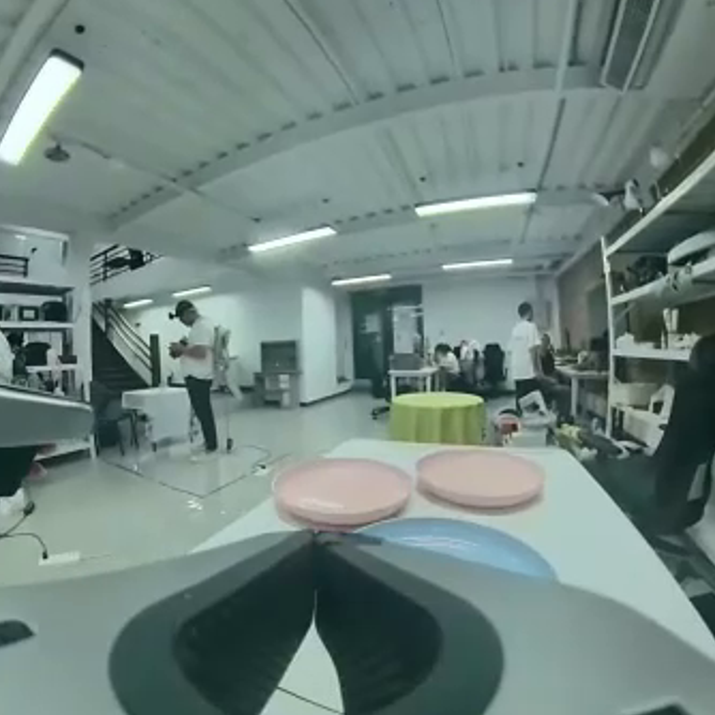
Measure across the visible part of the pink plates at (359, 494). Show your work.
Actual span ≈ 24.4 cm
Opposite edges: (275, 494), (409, 494)
Span in the image = 409 − 275 = 134 px
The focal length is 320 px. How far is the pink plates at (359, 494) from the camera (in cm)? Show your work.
Distance = focal length × actual span / span in the image = 320 × 24.4 / 134 = 58.3 cm
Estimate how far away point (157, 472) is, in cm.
276.5
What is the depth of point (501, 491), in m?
0.530
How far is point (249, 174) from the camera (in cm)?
298.7
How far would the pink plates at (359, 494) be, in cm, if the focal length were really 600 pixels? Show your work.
Distance = focal length × actual span / span in the image = 600 × 24.4 / 134 = 109.3 cm
